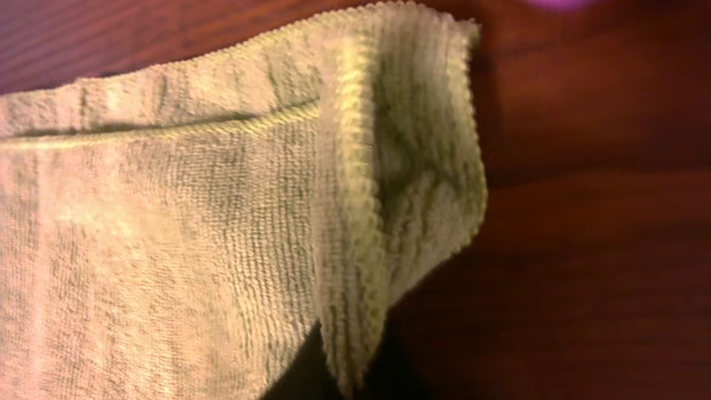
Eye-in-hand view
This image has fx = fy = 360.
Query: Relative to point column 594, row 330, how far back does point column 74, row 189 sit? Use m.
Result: Around 0.061 meters
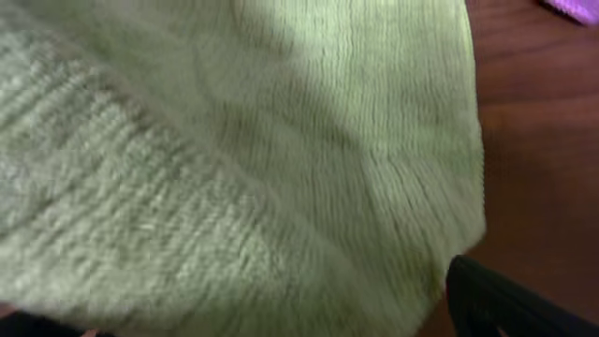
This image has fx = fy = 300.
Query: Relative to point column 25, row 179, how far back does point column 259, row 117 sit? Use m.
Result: Around 0.083 meters
